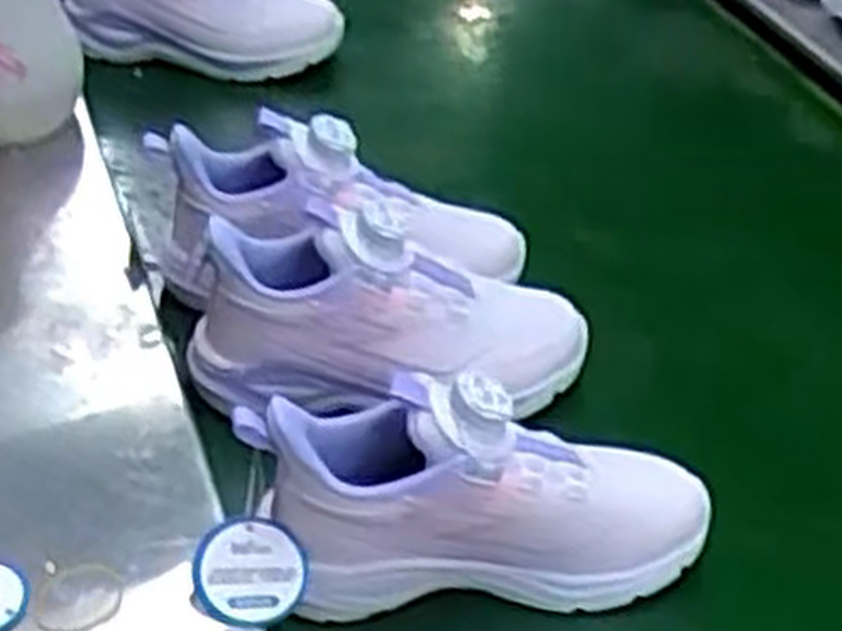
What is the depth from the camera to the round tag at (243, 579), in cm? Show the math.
Edges: (191, 571), (308, 571)
Actual size parallel to the image plane ≈ 5.2 cm
Size in the image = 308 − 191 = 117 px
Focal length ≈ 1330 px
Depth = focal length × actual size / size in the image = 1330 × 5.2 / 117 = 59.1 cm
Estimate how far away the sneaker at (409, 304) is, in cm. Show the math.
Edges: (190, 337), (589, 340)
Actual size parallel to the image plane ≈ 21.4 cm
Size in the image = √((589 − 190)² + (340 − 337)²) = 399 px
Depth = focal length × actual size / size in the image = 1330 × 21.4 / 399 = 71.3 cm
